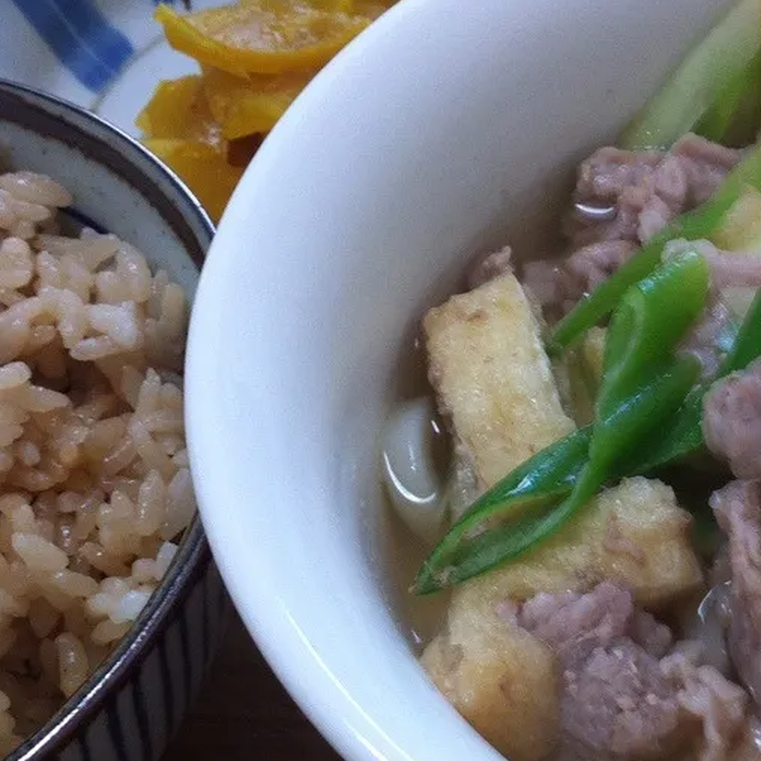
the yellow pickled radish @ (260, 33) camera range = 0.39 m
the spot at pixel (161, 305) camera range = 0.32 m
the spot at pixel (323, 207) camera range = 0.27 m
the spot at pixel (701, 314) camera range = 0.27 m
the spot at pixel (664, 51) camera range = 0.31 m
